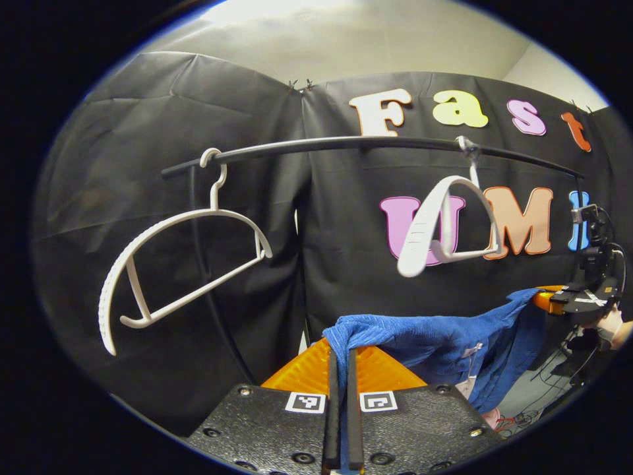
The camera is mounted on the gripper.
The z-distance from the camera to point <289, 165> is 30.7 inches.
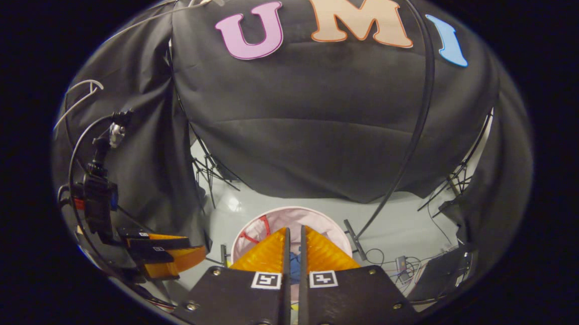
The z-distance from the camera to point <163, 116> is 22.1 inches.
